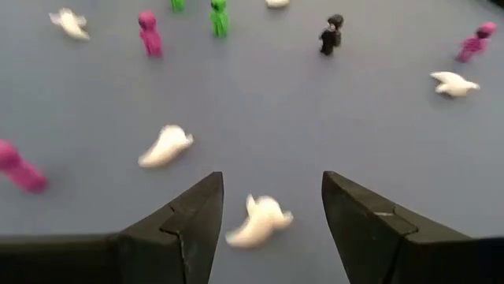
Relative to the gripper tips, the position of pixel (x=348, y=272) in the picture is lower.
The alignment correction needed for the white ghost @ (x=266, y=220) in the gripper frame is 0.3 cm left and 2.7 cm down.
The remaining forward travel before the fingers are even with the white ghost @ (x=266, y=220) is 1.2 cm.
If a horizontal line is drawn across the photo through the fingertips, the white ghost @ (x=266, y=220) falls below it.
